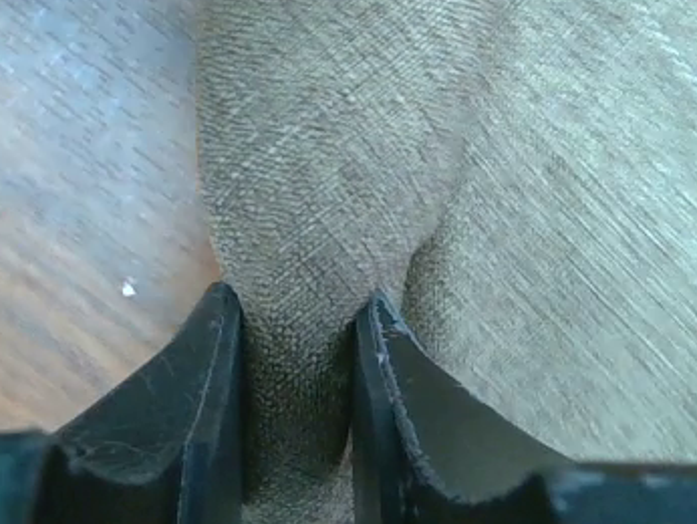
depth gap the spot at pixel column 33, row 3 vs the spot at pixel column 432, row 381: 1.7 inches
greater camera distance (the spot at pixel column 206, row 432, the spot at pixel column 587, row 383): the spot at pixel column 587, row 383
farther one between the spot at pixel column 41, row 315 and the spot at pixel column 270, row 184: the spot at pixel column 41, row 315
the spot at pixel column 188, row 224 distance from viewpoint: 6.1 inches
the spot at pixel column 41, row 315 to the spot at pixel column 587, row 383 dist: 4.5 inches
